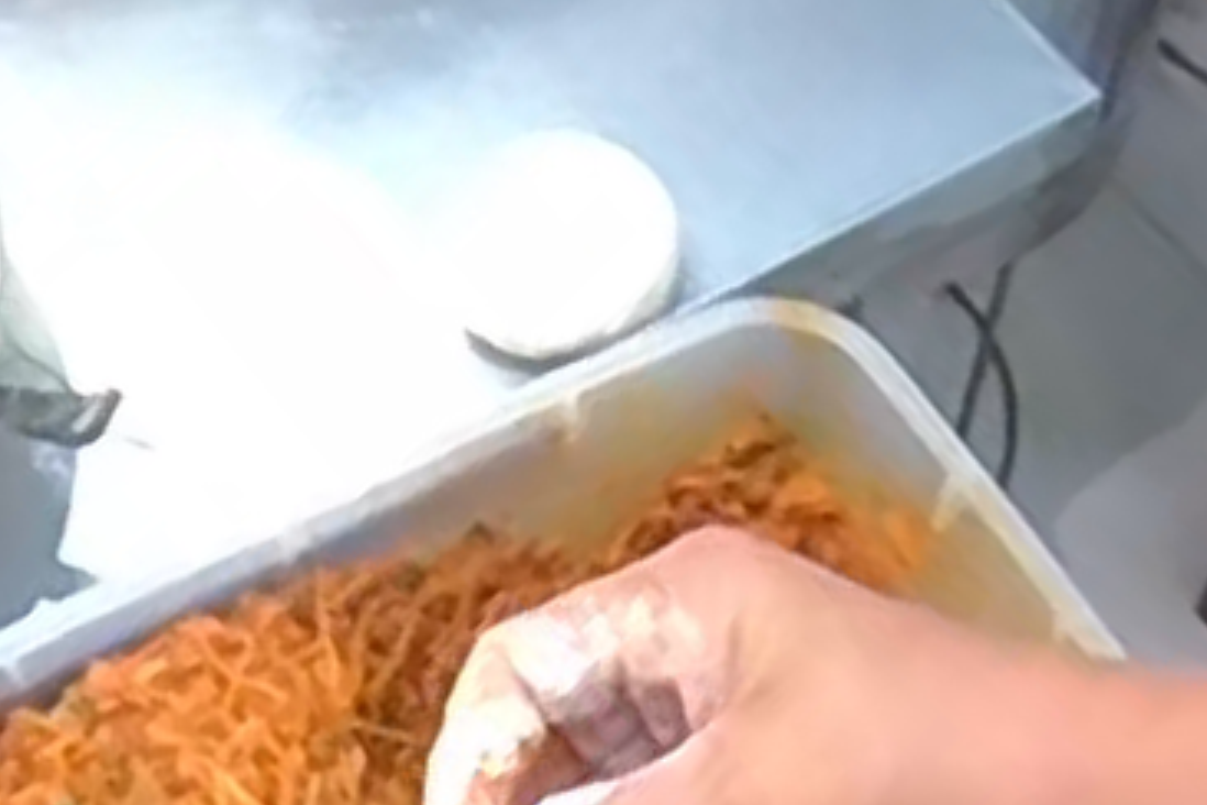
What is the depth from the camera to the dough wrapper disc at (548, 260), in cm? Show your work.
Edges: (447, 251), (680, 251)
Actual size across the view ≈ 7.5 cm
Apparent size = 680 − 447 = 233 px
Focal length ≈ 2160 px
Depth = focal length × actual size ÷ apparent size = 2160 × 7.5 ÷ 233 = 69.5 cm
